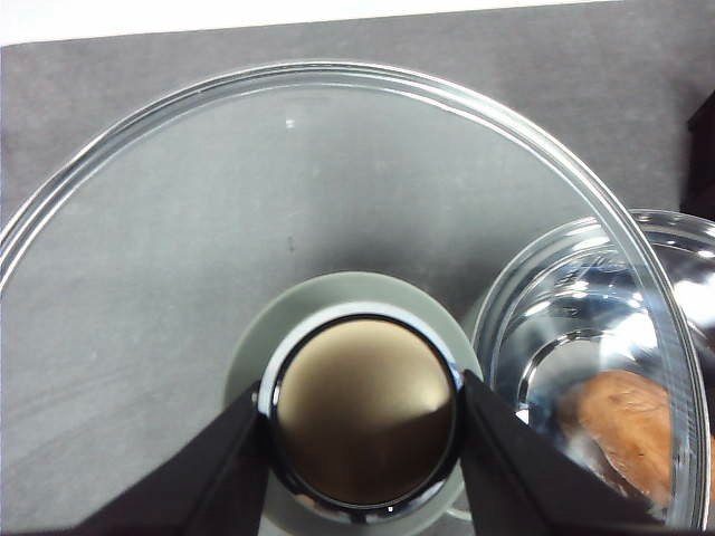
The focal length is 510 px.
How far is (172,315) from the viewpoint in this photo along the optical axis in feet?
1.472

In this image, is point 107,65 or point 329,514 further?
point 107,65

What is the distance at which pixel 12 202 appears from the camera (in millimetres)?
497

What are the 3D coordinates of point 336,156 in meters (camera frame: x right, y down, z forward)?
(-0.037, -0.115, 0.529)

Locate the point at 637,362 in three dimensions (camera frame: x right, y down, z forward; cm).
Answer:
(17.6, 6.3, 33.9)

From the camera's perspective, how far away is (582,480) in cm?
7.9

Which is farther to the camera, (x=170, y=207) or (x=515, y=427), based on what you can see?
(x=170, y=207)

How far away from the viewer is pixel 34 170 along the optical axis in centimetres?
51.5

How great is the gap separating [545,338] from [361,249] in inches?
7.43

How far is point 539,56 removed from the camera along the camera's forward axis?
57.4 cm

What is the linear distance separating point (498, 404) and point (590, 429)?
0.272m

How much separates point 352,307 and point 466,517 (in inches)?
7.12

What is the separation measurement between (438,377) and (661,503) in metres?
0.281

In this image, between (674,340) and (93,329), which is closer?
(674,340)

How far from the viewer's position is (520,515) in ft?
0.271

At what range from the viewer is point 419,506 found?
0.104 metres

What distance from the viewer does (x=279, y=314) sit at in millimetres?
131

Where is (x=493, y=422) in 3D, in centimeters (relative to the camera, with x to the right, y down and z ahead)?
(2.4, 3.0, 9.9)

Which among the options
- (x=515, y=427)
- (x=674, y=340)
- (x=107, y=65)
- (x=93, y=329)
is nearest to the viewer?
(x=515, y=427)

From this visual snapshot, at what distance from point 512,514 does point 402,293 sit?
60mm

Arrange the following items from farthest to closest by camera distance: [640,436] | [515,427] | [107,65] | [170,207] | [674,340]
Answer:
[107,65]
[170,207]
[640,436]
[674,340]
[515,427]

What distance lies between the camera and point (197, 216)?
1.611ft

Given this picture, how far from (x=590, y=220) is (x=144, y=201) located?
436 millimetres
